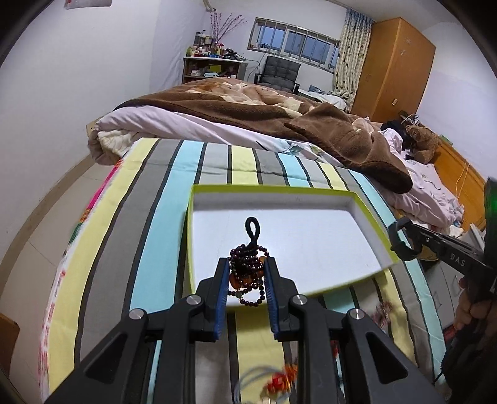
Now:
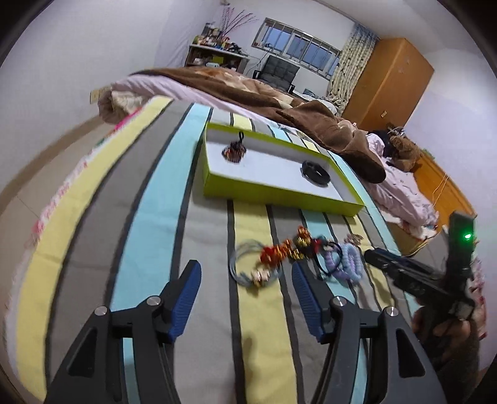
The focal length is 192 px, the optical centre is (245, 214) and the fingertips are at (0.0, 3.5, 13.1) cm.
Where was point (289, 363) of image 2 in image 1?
out of view
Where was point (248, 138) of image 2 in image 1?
[248, 194]
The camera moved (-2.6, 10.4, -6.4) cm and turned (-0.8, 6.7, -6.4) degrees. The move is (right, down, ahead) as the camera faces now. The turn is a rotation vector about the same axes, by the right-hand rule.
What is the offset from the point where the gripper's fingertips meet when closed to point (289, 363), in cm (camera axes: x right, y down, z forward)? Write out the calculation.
In image 1: out of view, so can't triangulate
Depth by eye ≈ 12.1 cm
Right of the camera ≈ 3.6 cm
Down from the camera ≈ 12.4 cm
Offset = (right, down, depth) - fingertips = (3.6, 12.4, 12.1) - (0.0, 3.5, 13.1) = (3.6, 8.9, -1.0) cm
Between the fingers? no
